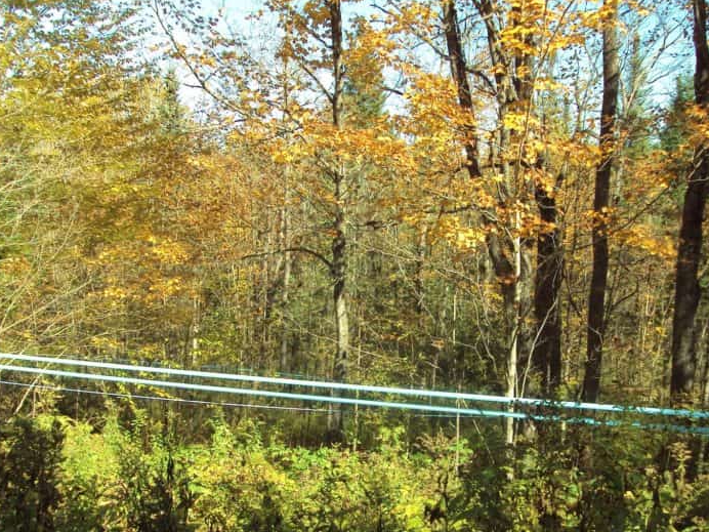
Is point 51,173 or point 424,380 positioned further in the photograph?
point 424,380

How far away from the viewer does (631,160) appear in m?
10.7

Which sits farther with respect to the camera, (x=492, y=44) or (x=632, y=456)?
(x=492, y=44)

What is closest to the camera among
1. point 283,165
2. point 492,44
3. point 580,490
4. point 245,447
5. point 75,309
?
point 580,490

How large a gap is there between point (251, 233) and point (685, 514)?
51.9 feet

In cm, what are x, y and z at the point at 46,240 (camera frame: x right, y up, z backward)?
(-407, 32, -890)

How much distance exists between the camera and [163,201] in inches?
440

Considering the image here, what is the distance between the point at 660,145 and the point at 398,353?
31.4 feet

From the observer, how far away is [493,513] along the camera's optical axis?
248 centimetres

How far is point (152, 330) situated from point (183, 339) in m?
1.98

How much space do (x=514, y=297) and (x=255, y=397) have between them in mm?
5133

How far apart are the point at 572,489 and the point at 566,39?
5340 mm

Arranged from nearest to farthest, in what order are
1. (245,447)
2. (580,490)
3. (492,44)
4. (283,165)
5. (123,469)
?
(580,490), (123,469), (245,447), (492,44), (283,165)

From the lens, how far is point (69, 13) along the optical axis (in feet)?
32.6

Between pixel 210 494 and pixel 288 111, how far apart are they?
679 cm

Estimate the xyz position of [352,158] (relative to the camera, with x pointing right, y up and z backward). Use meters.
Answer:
(-0.01, 1.50, -9.20)

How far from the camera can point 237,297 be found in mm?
18373

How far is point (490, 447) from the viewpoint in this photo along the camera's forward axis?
312cm

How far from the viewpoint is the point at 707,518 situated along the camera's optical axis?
8.47ft

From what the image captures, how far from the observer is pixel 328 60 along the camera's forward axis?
1082 cm

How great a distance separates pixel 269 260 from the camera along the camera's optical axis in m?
19.0

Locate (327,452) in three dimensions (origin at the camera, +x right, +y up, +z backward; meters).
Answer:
(-0.24, -1.65, -5.65)

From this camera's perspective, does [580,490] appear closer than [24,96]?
Yes
